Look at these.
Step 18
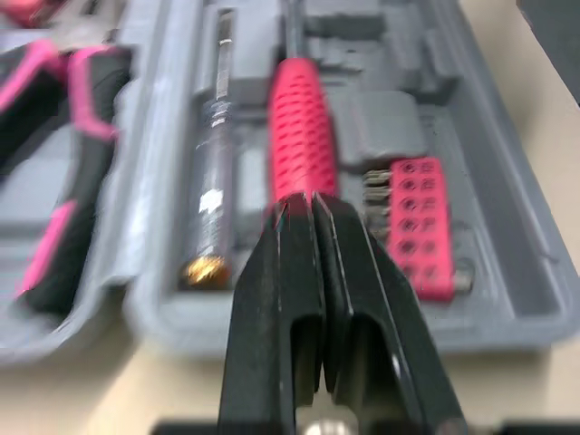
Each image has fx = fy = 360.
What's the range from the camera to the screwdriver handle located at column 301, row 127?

123 millimeters

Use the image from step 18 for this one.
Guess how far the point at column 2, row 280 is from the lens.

106 millimeters

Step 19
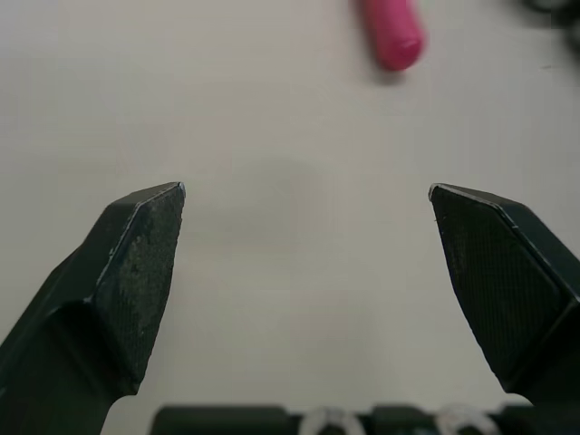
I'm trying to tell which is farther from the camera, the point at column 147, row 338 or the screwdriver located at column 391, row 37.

the screwdriver located at column 391, row 37

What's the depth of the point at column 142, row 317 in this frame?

67 millimeters

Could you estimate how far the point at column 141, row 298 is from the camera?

67 millimeters

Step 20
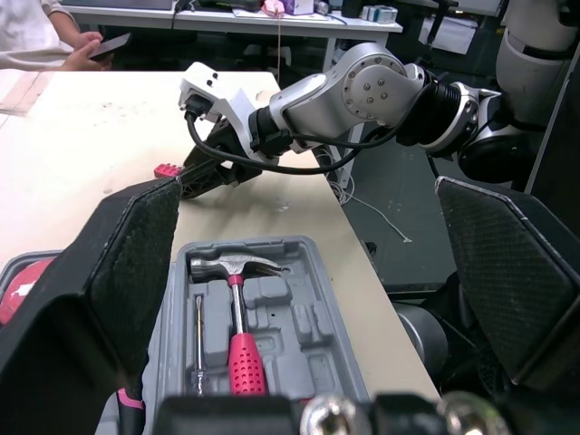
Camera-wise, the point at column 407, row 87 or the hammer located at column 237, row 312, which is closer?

the hammer located at column 237, row 312

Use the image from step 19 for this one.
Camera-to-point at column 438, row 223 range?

93 millimeters

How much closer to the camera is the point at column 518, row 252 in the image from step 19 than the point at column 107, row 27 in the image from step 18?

92 millimeters

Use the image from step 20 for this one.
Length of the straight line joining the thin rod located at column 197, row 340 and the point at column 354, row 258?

169 millimeters

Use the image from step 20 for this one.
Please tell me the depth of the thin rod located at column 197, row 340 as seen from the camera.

243 millimeters

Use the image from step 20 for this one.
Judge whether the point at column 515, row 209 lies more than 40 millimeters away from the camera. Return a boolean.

true

